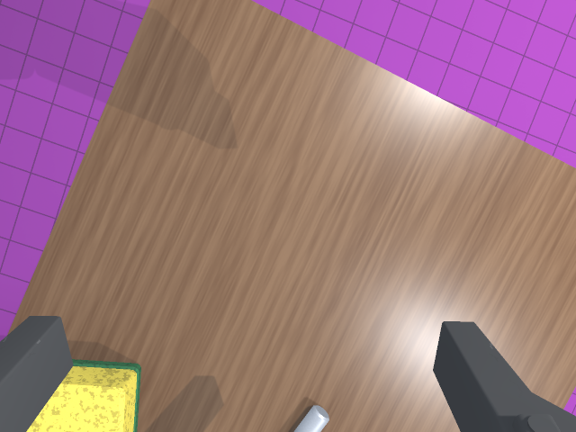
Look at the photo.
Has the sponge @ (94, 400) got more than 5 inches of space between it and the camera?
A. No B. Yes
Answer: B. Yes
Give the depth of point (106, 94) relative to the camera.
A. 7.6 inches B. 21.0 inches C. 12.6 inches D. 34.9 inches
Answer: A. 7.6 inches
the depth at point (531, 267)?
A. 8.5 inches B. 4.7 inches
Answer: A. 8.5 inches
